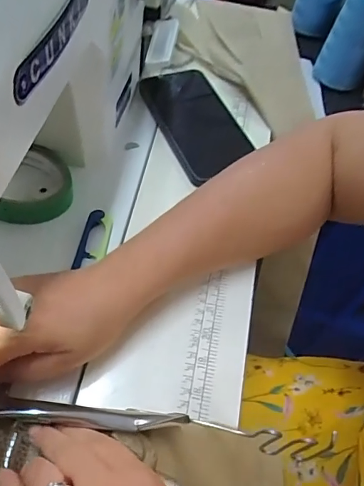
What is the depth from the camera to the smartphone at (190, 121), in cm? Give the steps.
Edge pixels: (150, 77), (215, 175)
True size parallel to the image plane ≈ 12.6 cm
Size in the image = √((215 - 150)² + (175 - 77)²) = 118 px
Focal length ≈ 440 px
Depth = focal length · true size / size in the image = 440 · 12.6 / 118 = 47.0 cm
